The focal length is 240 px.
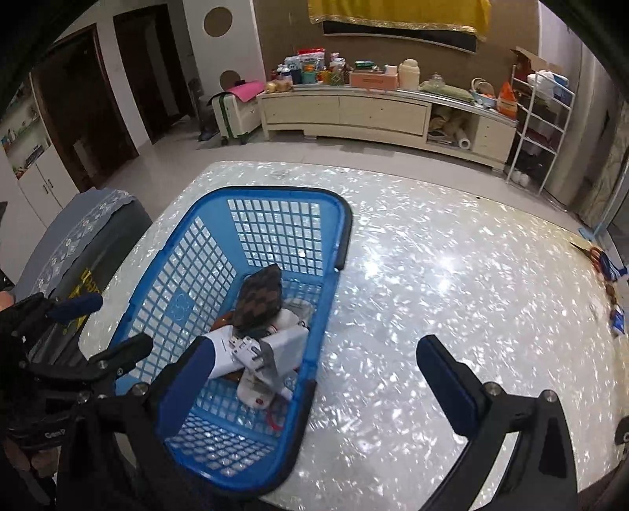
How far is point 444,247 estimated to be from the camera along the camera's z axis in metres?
0.373

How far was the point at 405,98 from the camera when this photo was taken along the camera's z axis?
44.82 inches

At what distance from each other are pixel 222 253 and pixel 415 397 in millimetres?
323

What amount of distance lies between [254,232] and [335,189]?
23.9cm

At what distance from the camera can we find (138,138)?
215.0cm

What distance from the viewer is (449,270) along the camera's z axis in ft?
1.133

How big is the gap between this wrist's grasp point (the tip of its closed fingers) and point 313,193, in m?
0.170

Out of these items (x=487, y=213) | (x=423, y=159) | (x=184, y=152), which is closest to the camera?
(x=487, y=213)

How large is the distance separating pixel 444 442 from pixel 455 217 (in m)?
0.389

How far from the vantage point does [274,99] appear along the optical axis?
139.6cm

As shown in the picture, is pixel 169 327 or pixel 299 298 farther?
pixel 299 298

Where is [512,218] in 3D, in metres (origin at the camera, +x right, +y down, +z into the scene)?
(0.433, -0.111, 0.402)

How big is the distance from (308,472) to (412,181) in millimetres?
558

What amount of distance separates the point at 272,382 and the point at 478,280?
33.7 cm

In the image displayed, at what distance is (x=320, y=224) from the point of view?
272 millimetres

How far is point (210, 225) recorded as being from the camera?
298 mm

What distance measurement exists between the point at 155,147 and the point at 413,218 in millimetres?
3230

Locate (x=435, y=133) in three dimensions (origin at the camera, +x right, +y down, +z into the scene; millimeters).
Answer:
(836, -955, 1375)

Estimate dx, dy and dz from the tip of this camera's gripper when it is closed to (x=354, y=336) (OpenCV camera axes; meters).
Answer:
(0.047, 0.052, 0.173)

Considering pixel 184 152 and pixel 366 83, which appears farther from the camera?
pixel 184 152

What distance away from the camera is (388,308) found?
0.320m

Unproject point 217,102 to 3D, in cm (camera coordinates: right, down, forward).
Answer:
(-77.3, -128.9, 143.6)

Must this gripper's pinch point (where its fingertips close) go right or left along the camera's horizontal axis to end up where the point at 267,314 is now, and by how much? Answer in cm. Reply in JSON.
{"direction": "left", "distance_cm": 5.5}

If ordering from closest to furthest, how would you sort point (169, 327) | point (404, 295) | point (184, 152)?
point (169, 327), point (404, 295), point (184, 152)

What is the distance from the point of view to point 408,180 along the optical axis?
0.487 m

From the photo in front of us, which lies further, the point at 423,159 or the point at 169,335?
the point at 423,159

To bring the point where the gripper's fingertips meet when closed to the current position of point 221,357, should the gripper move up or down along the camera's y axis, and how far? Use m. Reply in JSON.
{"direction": "down", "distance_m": 0.065}
